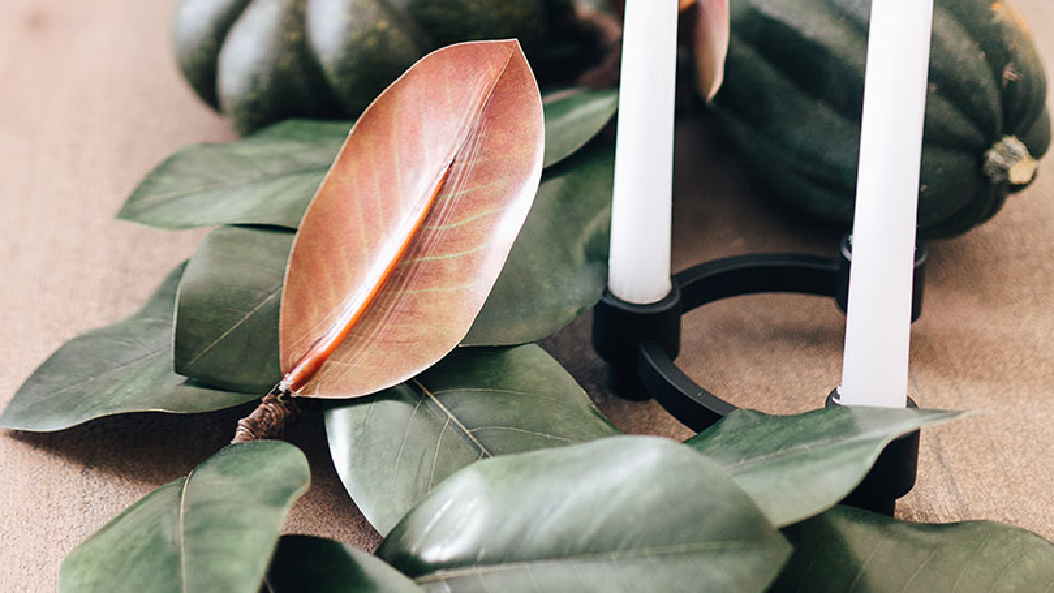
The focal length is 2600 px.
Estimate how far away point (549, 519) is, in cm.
63.6
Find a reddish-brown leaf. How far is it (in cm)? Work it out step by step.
Position in the image: (409, 223)
Edges: (313, 395), (511, 39)
Apparent size = sqrt((511 - 313)^2 + (395 - 39)^2) = 407 px
Actual size: about 10.9 cm
Depth = focal length * actual size / apparent size = 2600 * 10.9 / 407 = 69.6 cm
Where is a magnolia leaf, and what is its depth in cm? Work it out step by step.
Position in the image: (588, 563)
Edges: (384, 559), (787, 555)
Apparent size = sqrt((787 - 384)^2 + (559 - 555)^2) = 403 px
Actual size: about 9.7 cm
Depth = focal length * actual size / apparent size = 2600 * 9.7 / 403 = 62.6 cm
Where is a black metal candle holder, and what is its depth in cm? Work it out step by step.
Position in the image: (718, 282)
Edges: (601, 301), (917, 438)
Apparent size = sqrt((917 - 601)^2 + (438 - 301)^2) = 344 px
Actual size: about 9.8 cm
Depth = focal length * actual size / apparent size = 2600 * 9.8 / 344 = 74.1 cm
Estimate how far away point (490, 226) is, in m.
0.690
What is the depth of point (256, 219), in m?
0.746
